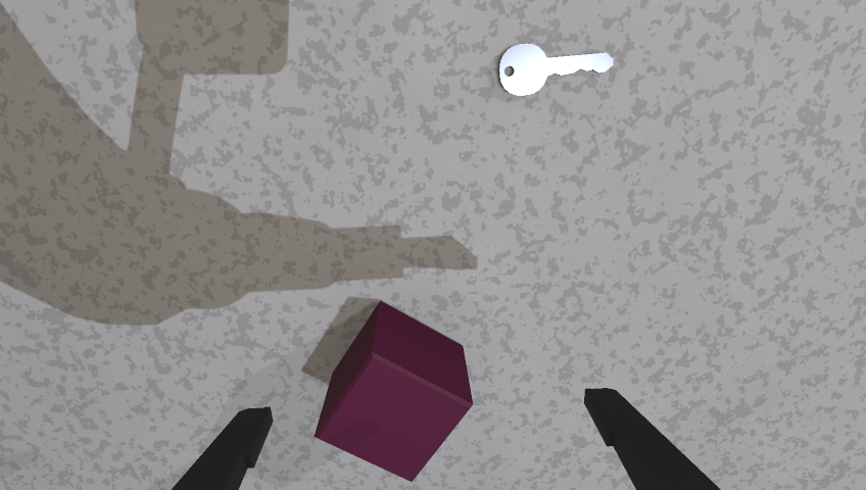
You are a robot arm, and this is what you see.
Operator check: the block left or right of TCP?
A) right
B) left
B
to point at the key how must the gripper move in left right and up down
A) right: 0.05 metres; up: 0.09 metres
B) right: 0.05 metres; down: 0.09 metres
C) left: 0.05 metres; up: 0.09 metres
D) left: 0.05 metres; down: 0.09 metres
A
To aim at the spot at pixel (551,407), must I shift up or down in what my camera sees?
A) up
B) down
B
How far left or right, up or down, and forward or back must the fingertips move to reach the spot at pixel (365,142)?
A) left: 0.02 metres; down: 0.06 metres; forward: 0.09 metres
B) right: 0.02 metres; up: 0.06 metres; forward: 0.09 metres
C) left: 0.02 metres; up: 0.06 metres; forward: 0.09 metres
D) right: 0.02 metres; down: 0.06 metres; forward: 0.09 metres
C
How far apart are the fingertips and the spot at pixel (769,41)?
A) 0.43 metres
B) 0.20 metres
B
